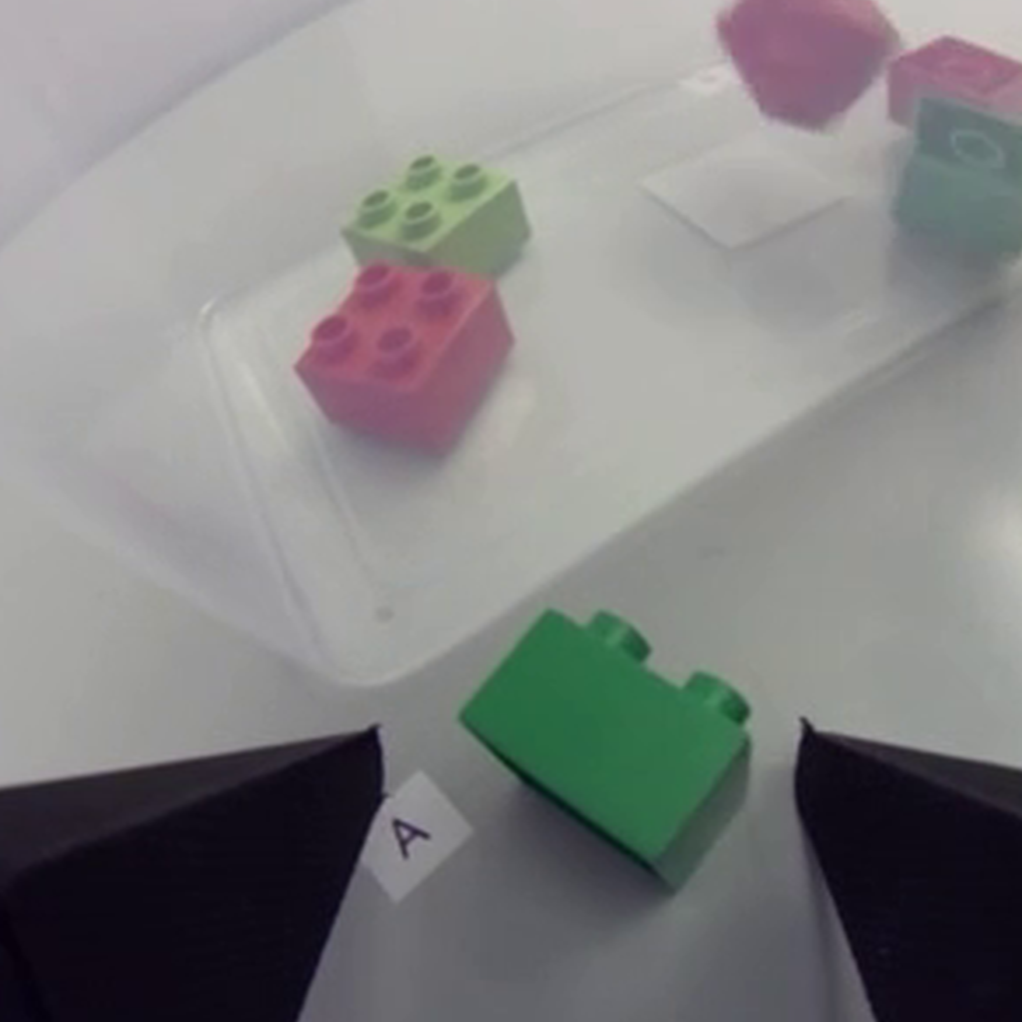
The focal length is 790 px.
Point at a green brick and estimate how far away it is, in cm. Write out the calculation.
Pixel: (617, 733)
Edges: (564, 807), (664, 672)
Size in pixels = √((664 - 564)² + (807 - 672)²) = 168 px
Actual size ≈ 1.9 cm
Depth = focal length × actual size / size in pixels = 790 × 1.9 / 168 = 8.9 cm
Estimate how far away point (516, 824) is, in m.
0.118
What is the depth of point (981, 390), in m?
0.143
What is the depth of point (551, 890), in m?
0.111
